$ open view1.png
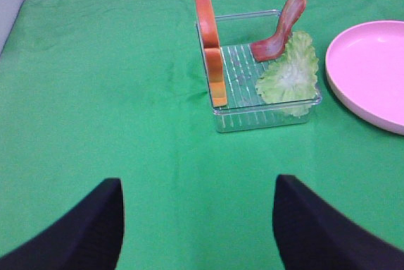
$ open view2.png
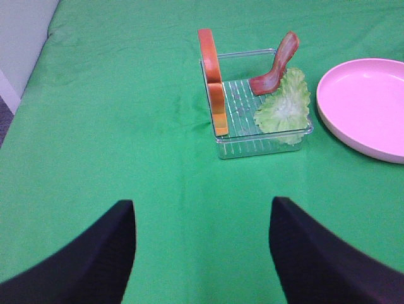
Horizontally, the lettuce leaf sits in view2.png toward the right.
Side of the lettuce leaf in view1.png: right.
